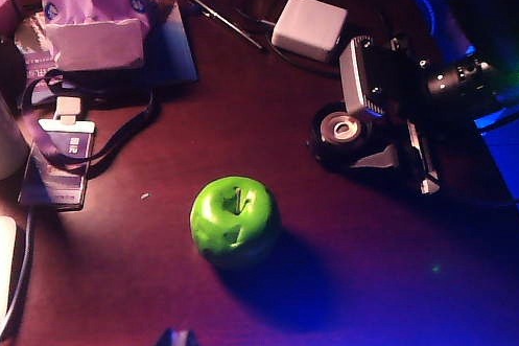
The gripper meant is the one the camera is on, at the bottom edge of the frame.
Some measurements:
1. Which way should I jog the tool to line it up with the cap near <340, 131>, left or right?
right
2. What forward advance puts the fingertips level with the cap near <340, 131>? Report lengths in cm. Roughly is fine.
37 cm
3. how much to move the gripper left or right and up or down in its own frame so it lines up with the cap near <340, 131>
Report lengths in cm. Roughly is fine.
13 cm right, then 14 cm down
